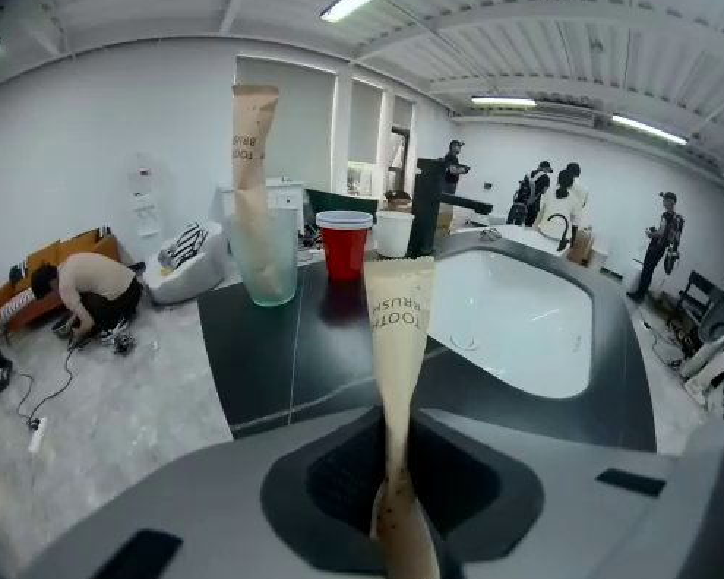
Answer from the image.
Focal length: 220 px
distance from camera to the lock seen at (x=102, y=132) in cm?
This photo doesn't show any lock.
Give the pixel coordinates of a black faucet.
(x=429, y=211)
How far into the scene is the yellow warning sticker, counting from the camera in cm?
The camera can't see the yellow warning sticker from here.
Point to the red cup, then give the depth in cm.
(x=345, y=244), 31 centimeters
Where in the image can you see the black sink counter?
(x=268, y=356)
